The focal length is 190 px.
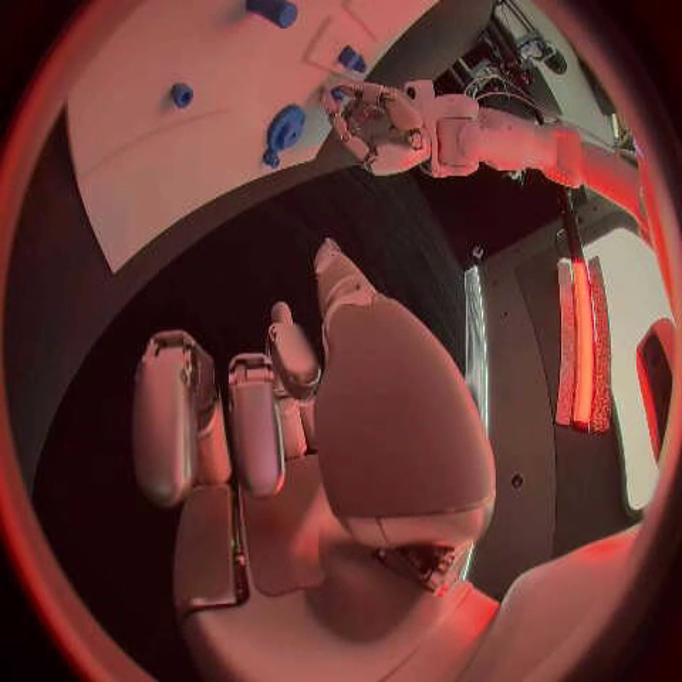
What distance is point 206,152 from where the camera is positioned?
0.437 ft

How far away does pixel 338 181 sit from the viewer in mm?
561

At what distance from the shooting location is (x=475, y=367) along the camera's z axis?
6.191 ft

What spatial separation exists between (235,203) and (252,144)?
130mm

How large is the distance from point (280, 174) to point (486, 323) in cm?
258.4

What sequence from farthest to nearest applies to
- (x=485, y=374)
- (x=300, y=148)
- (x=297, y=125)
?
(x=485, y=374) > (x=300, y=148) > (x=297, y=125)

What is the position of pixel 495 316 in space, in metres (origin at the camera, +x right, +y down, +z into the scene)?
(1.967, -0.236, 1.911)

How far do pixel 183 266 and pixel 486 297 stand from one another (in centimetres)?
299.3

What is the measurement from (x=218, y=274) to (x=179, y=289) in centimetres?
6.8

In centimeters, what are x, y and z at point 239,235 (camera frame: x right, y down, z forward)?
(-17.8, -15.3, 30.5)

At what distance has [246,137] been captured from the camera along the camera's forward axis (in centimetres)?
16.2

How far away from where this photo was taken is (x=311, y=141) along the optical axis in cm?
28.2

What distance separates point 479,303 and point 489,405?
1.227 meters

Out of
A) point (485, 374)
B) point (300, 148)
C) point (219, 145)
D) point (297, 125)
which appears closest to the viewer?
point (219, 145)

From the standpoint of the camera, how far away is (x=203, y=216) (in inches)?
9.42

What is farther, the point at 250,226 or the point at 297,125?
the point at 250,226

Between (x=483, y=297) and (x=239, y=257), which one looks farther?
(x=483, y=297)

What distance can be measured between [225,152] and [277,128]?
7.3 cm

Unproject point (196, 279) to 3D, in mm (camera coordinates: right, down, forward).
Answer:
(-220, -76, 249)

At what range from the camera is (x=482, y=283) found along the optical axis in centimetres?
230.1

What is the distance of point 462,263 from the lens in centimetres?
266.6

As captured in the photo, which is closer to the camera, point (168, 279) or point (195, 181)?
point (195, 181)

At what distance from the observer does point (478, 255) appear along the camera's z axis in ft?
8.069
